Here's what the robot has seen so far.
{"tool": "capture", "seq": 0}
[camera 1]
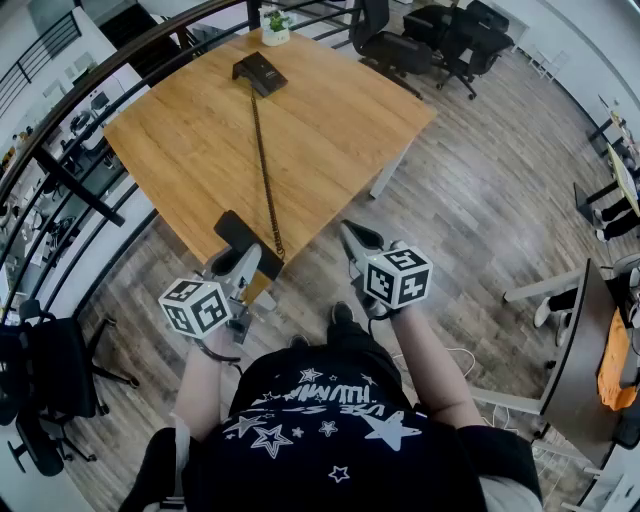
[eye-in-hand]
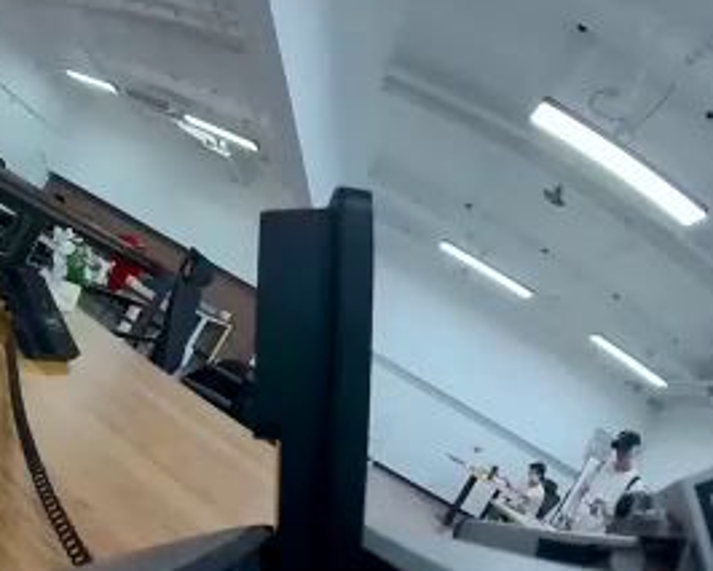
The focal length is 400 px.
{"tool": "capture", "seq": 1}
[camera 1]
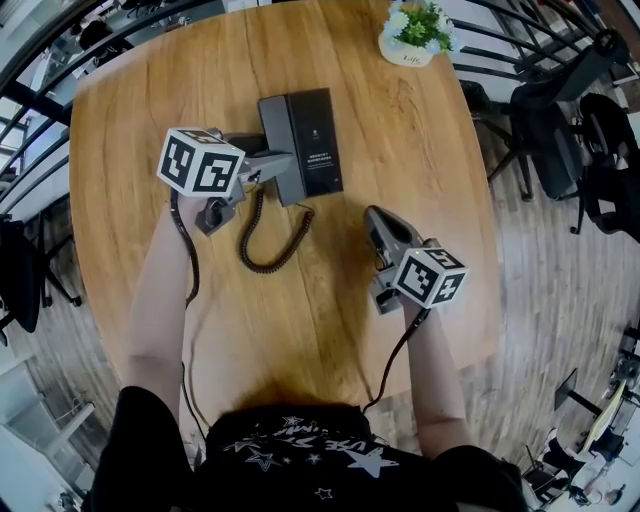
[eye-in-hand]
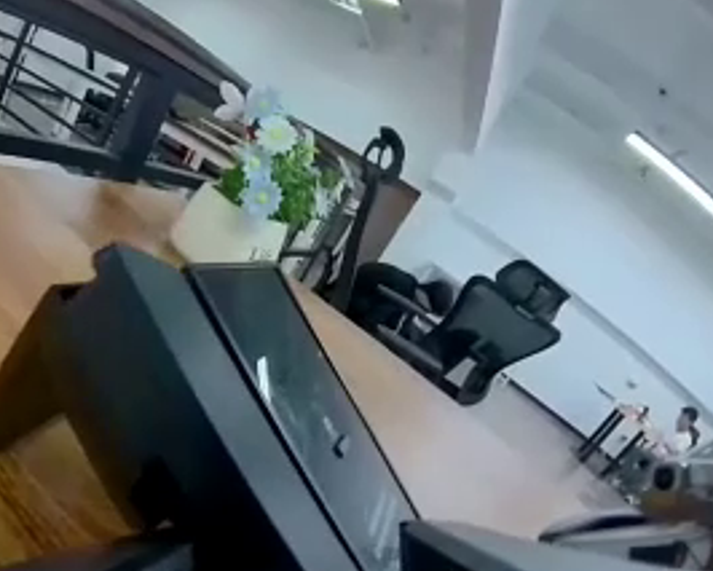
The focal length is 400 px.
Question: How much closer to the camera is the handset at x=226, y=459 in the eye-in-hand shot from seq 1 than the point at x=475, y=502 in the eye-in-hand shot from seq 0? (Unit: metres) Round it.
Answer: 4.9

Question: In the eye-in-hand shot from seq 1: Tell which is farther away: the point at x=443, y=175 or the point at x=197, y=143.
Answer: point at x=443, y=175

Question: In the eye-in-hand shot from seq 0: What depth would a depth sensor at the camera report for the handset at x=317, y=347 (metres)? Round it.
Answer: 0.1

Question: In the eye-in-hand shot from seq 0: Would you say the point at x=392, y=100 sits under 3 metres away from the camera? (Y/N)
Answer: N.

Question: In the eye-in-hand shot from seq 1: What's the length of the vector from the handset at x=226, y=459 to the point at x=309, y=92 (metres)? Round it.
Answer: 5.6

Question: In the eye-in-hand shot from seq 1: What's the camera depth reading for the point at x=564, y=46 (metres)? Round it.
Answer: 3.7

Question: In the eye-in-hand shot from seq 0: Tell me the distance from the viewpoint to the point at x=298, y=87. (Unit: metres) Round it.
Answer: 2.2

